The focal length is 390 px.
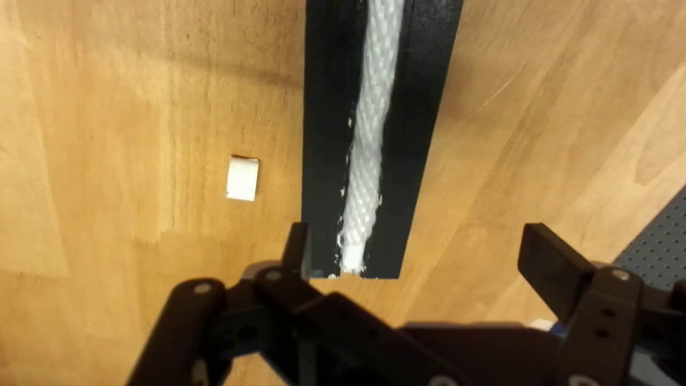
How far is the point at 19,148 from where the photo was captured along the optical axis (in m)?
0.272

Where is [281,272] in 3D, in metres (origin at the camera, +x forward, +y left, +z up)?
(0.116, 0.019, -0.023)

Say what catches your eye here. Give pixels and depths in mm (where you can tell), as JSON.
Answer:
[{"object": "strip", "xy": [332, 107], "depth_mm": 197}, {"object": "rope", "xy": [370, 145]}]

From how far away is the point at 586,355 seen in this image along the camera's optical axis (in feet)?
0.247

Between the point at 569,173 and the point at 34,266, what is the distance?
0.442 m

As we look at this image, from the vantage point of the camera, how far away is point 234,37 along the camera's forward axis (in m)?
0.231

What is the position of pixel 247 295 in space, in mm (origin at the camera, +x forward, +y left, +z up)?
(113, 28, -29)

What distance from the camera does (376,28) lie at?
0.175 meters

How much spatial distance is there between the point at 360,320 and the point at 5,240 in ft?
1.197

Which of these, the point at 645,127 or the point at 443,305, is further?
the point at 443,305

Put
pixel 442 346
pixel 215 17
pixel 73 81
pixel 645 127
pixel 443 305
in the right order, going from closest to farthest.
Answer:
pixel 442 346, pixel 215 17, pixel 73 81, pixel 645 127, pixel 443 305

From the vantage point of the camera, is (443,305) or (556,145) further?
(443,305)

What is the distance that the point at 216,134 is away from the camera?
0.268 m

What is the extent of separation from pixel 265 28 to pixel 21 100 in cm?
16.7

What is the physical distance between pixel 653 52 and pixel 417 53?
168mm

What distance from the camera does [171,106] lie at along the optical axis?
25.6 cm

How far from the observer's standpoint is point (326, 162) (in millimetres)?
216

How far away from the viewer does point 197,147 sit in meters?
0.274
